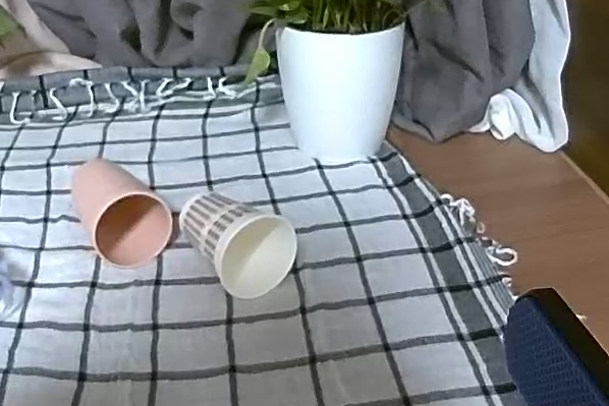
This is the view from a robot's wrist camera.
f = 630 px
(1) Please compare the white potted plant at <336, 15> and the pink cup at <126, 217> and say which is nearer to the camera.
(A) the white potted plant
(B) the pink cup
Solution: B
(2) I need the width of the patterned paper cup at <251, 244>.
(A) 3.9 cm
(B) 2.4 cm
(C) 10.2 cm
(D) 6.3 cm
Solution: D
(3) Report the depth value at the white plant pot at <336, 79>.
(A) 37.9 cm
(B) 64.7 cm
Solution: B
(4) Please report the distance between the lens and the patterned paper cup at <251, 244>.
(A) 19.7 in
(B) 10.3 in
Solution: A
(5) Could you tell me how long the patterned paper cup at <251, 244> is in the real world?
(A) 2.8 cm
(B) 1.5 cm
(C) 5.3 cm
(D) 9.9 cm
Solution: D
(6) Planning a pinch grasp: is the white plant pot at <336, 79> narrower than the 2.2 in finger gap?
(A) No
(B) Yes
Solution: A
